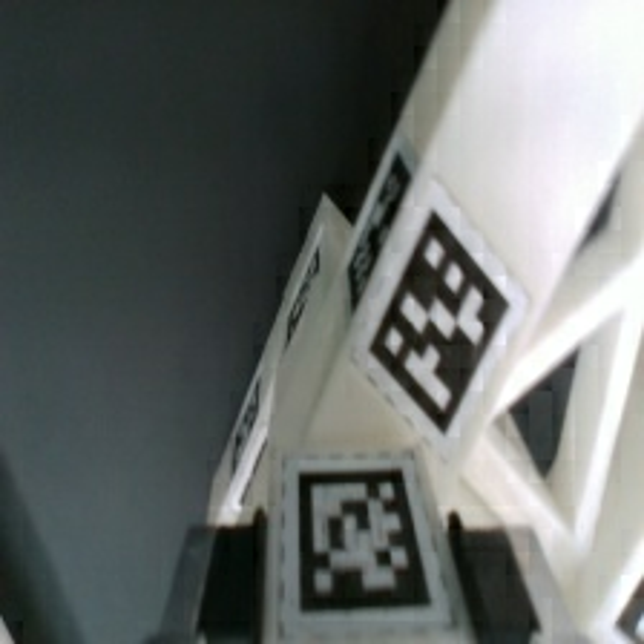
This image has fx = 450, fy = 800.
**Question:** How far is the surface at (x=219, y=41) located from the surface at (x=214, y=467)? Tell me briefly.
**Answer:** 10.4 centimeters

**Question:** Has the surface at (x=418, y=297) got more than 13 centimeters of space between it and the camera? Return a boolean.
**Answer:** False

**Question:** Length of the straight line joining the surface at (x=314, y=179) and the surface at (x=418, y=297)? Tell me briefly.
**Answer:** Looks like 9.9 centimeters.

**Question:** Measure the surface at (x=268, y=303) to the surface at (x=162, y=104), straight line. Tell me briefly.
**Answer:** About 6.0 centimeters.

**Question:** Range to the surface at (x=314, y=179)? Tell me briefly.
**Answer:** About 18.3 centimeters.

